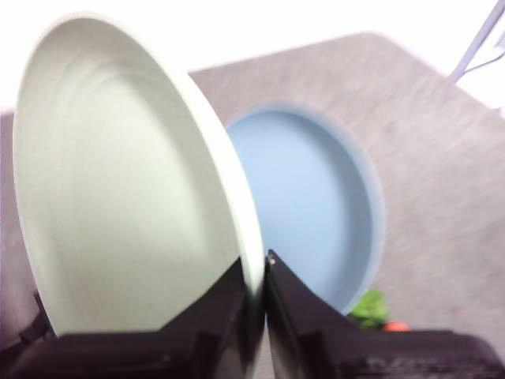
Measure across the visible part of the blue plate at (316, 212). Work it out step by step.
Actual size ≈ 17.4 cm
Opposite edges: (285, 104), (350, 309)
Size in pixels = √((350 - 285)² + (309 - 104)²) = 215 px
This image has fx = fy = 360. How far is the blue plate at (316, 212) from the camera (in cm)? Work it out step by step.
Distance from the camera = focal length · actual size / size in pixels = 360 · 17.4 / 215 = 29.1 cm
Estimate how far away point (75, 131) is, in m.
0.19
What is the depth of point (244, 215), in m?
0.10
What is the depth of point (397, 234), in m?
0.47
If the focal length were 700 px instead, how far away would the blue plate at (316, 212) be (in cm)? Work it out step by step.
Distance from the camera = focal length · actual size / size in pixels = 700 · 17.4 / 215 = 56.7 cm
